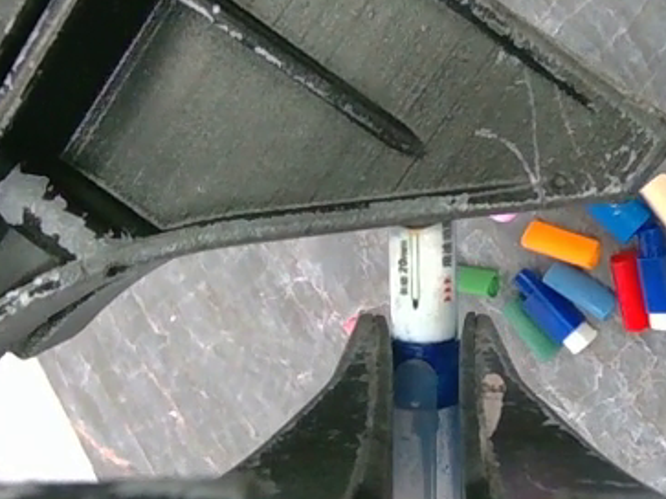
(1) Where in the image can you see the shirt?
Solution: I don't see the shirt anywhere in the frame.
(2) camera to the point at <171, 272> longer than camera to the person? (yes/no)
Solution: I don't see any person in this image.
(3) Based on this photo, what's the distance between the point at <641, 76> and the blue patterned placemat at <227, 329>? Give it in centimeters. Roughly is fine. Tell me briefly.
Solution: I can't tell, because I don't see any blue patterned placemat.
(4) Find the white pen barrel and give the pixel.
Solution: <421, 270>
